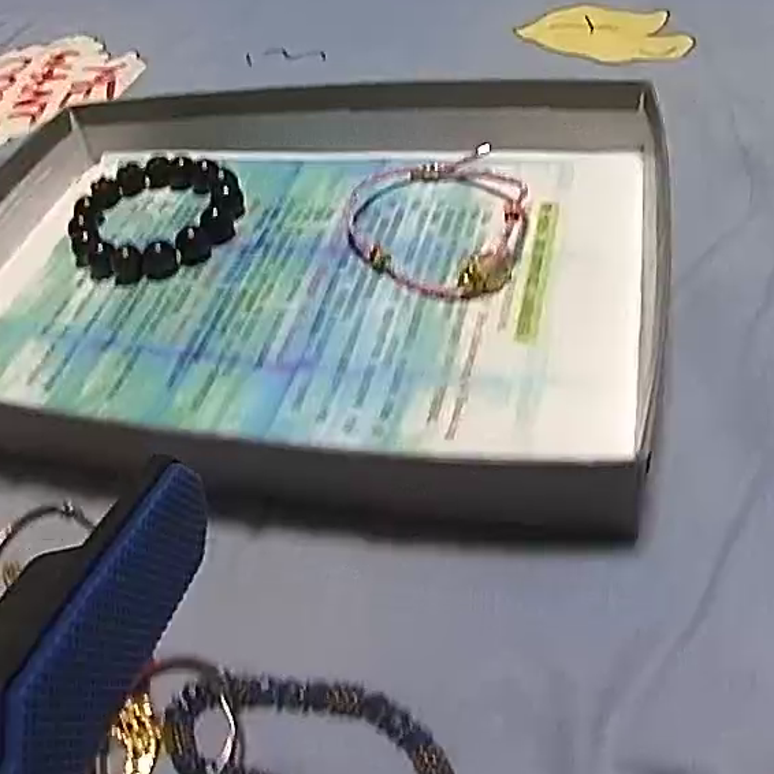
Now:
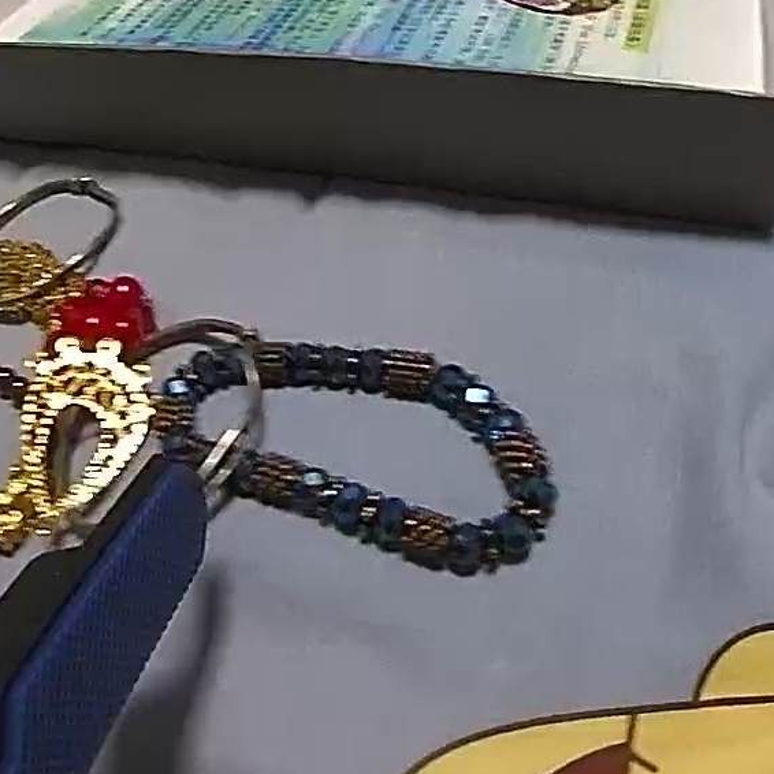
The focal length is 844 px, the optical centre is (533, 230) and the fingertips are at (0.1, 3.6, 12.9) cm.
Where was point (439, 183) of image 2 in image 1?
[359, 510]
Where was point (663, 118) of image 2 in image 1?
[529, 477]
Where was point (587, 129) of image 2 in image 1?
[470, 483]
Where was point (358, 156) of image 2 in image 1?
[293, 490]
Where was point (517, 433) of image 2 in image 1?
[428, 749]
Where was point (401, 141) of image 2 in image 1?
[325, 485]
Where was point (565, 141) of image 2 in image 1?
[449, 495]
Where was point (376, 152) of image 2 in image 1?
[306, 489]
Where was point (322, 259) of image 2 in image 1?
[270, 594]
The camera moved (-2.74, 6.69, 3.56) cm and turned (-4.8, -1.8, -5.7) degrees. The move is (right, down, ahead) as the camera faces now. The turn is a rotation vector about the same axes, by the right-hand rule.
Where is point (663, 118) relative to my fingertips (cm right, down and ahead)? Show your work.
In image 1: (529, 477)
Lens distortion: small
Without the rotation = (529, 477) rotated by (4.8, 1.8, 5.7) degrees = (535, 402)
Shift in y = 402 − 118 = 284 px
Pixels from centre = 402 − 230 = 172 px
Depth = (focal length × move down − pixels from centre × move ahead) / shift = (844 × 6.69 − 172 × 3.56) / 284 = (5646.36 − 612.32) / 284 = 5034.04 / 284 = 17.7 cm
Right of the camera = (x − centre x) × depth / focal length = (663 − 533) × 17.7 / 844 = 2.7 cm
Down from the camera = (y − centre y) × depth / focal length = (118 − 230) × 17.7 / 844 = -2.3 cm
Offset = (right, down, depth) − fingertips = (2.7, -2.3, 17.7) − (0.1, 3.6, 12.9) = (2.6, -5.9, 4.8) cm
Between the fingers? no
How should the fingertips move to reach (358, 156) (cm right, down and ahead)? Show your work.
In image 1: (293, 490)
Lens distortion: too large to triangulate
Depth by eye ≈ 19.3 cm
Right of the camera = (x − centre x) × depth / focal length = (358 − 533) × 19.3 / 844 = -4.0 cm
Down from the camera = (y − centre y) × depth / focal length = (156 − 230) × 19.3 / 844 = -1.7 cm
Offset = (right, down, depth) − fingertips = (-4.0, -1.7, 19.3) − (0.1, 3.6, 12.9) = (-4.1, -5.3, 6.4) cm
Between the fingers? no
